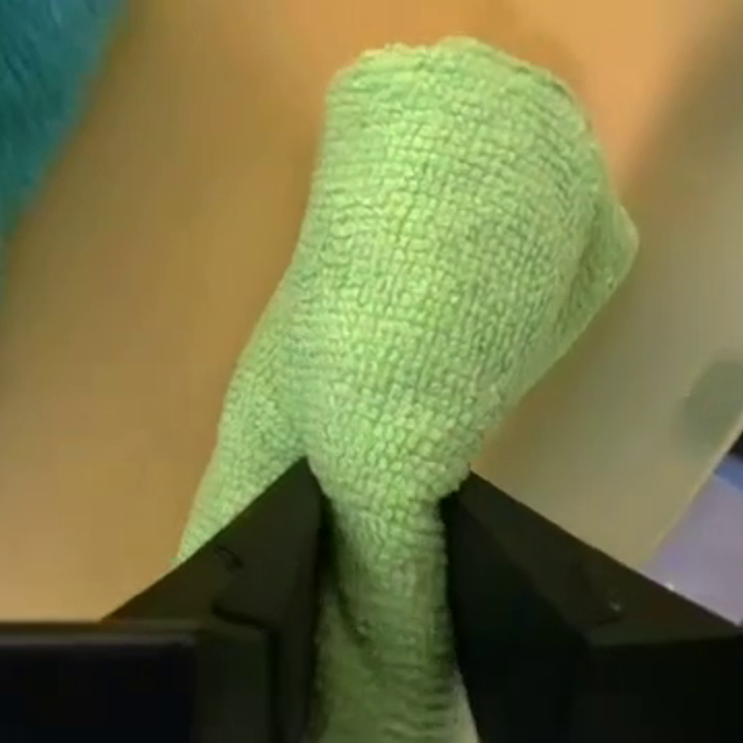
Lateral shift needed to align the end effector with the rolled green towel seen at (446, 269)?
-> right 0.2 inches
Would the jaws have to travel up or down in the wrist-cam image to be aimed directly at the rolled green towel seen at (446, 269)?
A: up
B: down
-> A
